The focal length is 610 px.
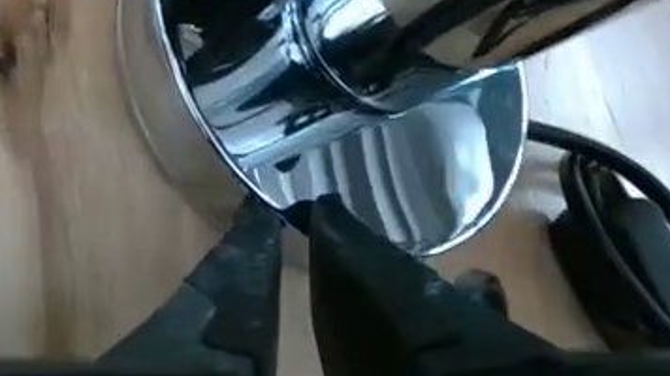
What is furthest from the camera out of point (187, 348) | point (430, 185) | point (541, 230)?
point (541, 230)

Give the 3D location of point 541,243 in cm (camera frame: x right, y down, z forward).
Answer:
(5.3, 1.4, 17.4)

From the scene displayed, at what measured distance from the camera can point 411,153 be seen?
136mm

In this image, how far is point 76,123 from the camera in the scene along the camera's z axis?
10.7 cm

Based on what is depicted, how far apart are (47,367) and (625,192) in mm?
175

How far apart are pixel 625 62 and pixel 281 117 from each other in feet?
0.50

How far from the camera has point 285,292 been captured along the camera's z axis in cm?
12.6

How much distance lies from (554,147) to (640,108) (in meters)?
0.05

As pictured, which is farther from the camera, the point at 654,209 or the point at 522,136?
the point at 654,209

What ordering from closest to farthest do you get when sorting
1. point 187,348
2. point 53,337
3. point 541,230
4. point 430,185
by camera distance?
point 187,348
point 53,337
point 430,185
point 541,230

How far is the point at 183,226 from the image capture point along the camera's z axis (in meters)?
0.12

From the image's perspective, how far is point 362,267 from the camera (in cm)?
8.1

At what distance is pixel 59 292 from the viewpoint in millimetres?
100

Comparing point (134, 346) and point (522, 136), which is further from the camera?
point (522, 136)

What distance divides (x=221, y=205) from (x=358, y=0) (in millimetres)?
46

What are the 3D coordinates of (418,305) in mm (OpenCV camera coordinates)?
(9, 13, 72)

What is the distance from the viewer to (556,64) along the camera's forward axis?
19.6 cm

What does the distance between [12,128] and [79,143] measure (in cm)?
1.2

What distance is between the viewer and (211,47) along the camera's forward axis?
0.11m

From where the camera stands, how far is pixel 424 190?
135mm

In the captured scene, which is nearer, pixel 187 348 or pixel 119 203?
pixel 187 348

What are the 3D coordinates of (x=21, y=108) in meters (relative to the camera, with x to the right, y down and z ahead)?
(-0.055, -0.014, 0.101)

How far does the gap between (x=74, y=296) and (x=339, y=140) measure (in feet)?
0.19
